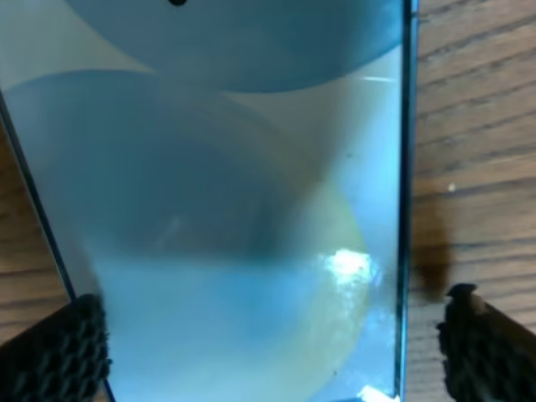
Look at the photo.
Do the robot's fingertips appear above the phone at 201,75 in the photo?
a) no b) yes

a

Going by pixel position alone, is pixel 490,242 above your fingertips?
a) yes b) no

a

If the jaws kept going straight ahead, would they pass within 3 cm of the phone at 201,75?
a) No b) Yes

a

